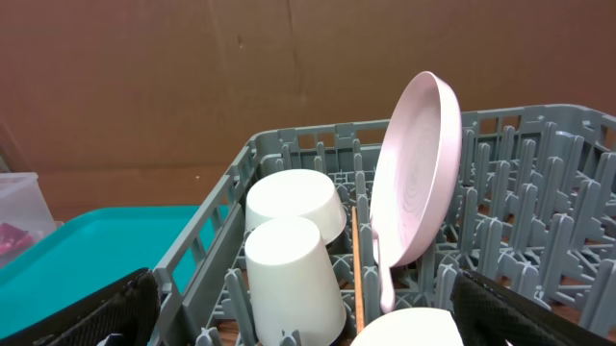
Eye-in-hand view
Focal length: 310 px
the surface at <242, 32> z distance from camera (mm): 567
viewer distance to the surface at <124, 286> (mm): 78
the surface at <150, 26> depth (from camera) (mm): 595
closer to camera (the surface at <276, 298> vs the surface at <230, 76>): surface at <276, 298>
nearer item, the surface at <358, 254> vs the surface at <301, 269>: surface at <301, 269>
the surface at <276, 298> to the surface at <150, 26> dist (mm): 597
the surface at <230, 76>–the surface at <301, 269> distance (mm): 490
